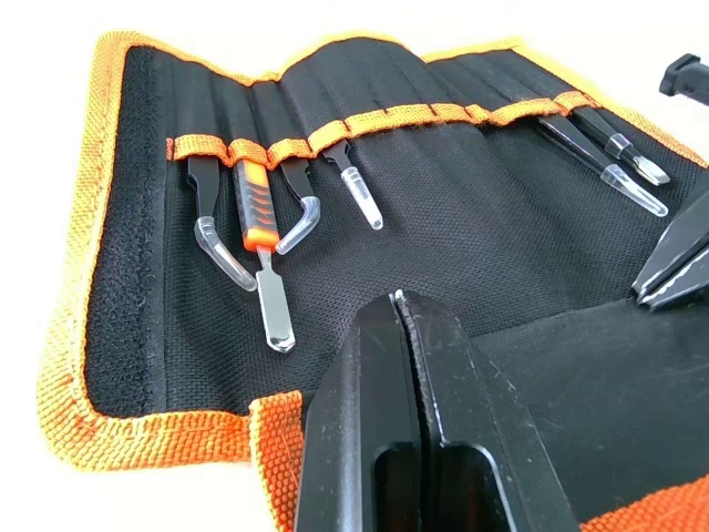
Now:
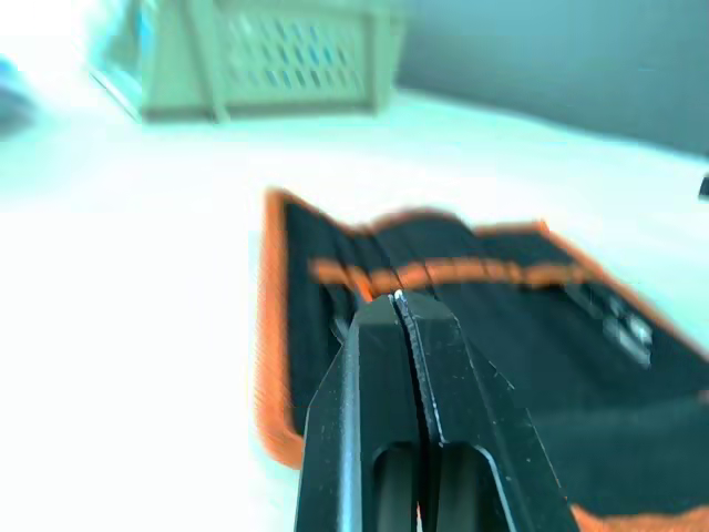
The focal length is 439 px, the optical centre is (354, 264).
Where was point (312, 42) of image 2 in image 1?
out of view
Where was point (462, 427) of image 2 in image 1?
on the gripper
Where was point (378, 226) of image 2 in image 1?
[270, 82]
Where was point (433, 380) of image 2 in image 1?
on the gripper
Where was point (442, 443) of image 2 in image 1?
on the gripper
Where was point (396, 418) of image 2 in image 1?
on the gripper
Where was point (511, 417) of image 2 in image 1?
on the gripper
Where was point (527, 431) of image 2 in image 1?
on the gripper
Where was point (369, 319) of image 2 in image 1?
on the gripper
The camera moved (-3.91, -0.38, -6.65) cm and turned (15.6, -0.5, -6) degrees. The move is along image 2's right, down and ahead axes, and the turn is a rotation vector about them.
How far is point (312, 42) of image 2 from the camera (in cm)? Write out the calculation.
In image 1: out of view, so can't triangulate
Estimated depth ≈ 41.0 cm
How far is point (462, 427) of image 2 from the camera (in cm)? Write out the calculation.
In image 1: it moves with the camera, so can't triangulate
Estimated depth ≈ 5.8 cm
